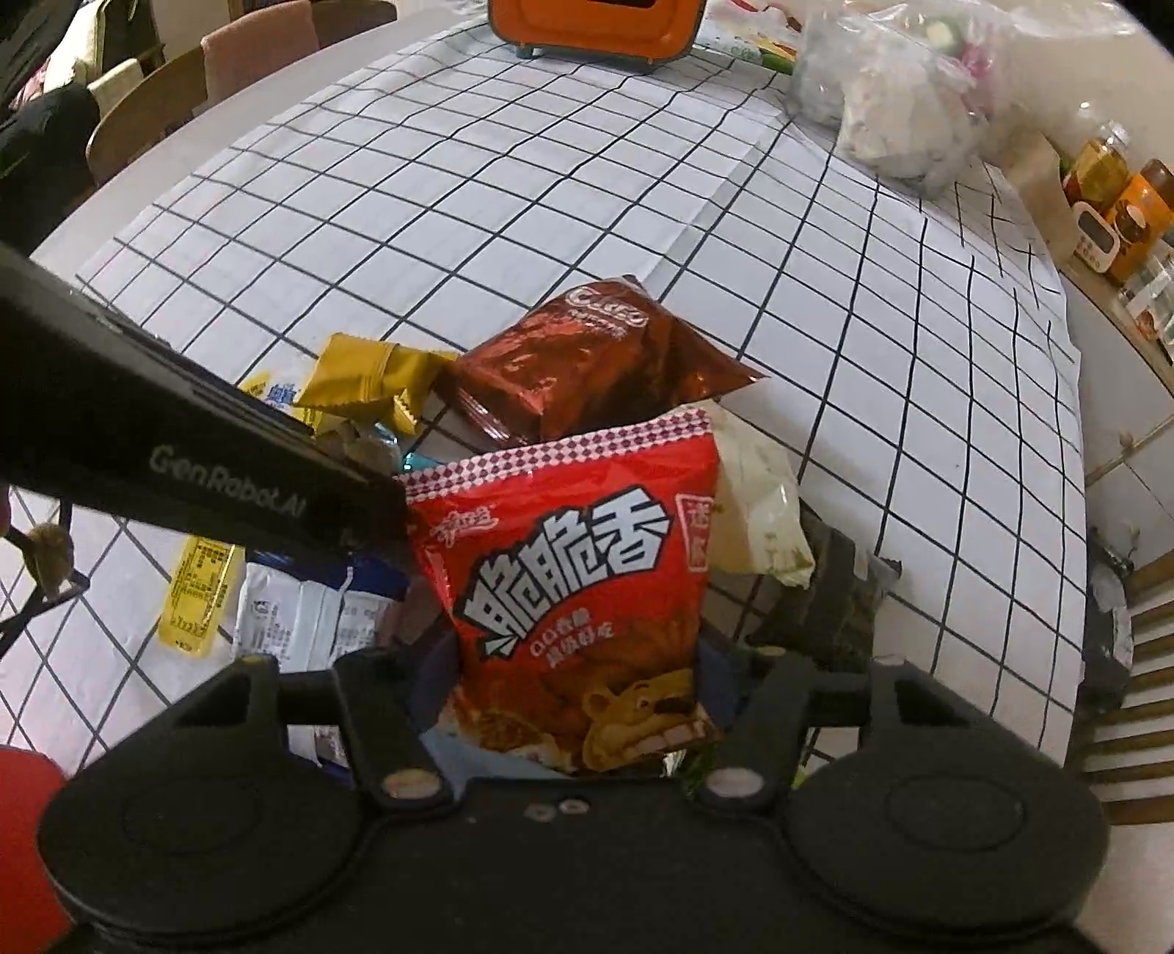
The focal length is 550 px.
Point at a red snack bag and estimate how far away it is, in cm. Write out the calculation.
Pixel: (564, 558)
Opposite edges: (453, 620), (706, 580)
Size in the image = √((706 − 453)² + (620 − 580)²) = 256 px
Physical size ≈ 6.4 cm
Distance from the camera = focal length × physical size / size in the image = 550 × 6.4 / 256 = 13.8 cm
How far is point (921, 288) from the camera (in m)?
0.304
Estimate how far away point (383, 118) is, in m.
0.314
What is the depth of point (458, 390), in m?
0.208
